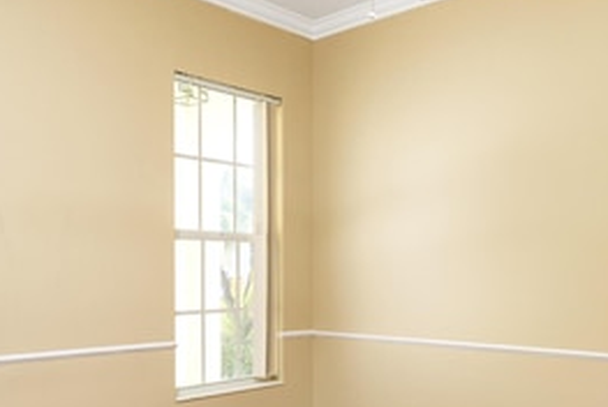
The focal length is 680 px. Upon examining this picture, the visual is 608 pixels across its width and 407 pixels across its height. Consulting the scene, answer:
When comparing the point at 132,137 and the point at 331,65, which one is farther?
the point at 331,65

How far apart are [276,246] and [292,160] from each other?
551 mm

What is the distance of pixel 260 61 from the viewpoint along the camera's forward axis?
4.18 metres

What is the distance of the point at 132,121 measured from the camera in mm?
3464

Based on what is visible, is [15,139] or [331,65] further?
[331,65]

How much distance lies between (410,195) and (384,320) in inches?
29.3

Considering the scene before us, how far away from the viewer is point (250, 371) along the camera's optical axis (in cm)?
414

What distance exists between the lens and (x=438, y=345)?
147 inches

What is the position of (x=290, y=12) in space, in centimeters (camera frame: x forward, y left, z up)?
(429, 9, 113)

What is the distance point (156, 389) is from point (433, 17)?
253 cm

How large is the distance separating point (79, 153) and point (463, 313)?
83.9 inches

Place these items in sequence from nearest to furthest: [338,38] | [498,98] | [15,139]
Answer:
1. [15,139]
2. [498,98]
3. [338,38]

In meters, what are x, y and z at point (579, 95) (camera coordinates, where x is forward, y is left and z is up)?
(3.37, -1.30, 0.49)

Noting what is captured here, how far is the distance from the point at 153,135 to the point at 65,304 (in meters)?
0.98

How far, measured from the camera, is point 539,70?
3.51 meters

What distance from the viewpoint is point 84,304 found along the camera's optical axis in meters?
3.18

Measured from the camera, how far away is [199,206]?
391cm

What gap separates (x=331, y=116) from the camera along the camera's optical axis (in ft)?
14.4

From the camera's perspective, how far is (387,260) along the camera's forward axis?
158 inches

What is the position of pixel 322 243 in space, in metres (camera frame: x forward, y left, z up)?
(4.38, -0.11, -0.28)

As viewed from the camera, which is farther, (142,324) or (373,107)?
(373,107)

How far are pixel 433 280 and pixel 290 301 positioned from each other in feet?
3.11

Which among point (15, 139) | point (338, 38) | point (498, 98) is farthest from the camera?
point (338, 38)
